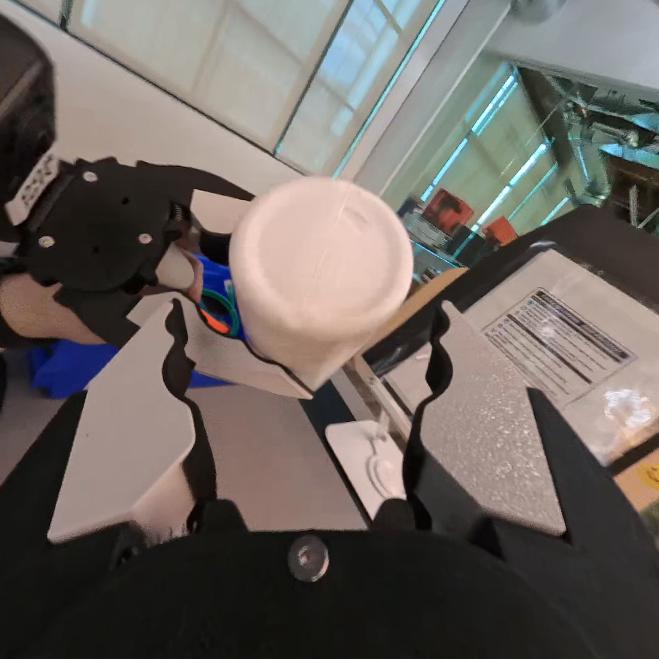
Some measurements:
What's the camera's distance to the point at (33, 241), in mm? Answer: 150 millimeters
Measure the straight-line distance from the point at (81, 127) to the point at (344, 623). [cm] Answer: 297.3 centimeters
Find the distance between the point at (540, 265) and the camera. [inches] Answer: 18.6 inches
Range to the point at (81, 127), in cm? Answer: 211.6 centimeters
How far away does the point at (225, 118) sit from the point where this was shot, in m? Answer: 2.583 meters
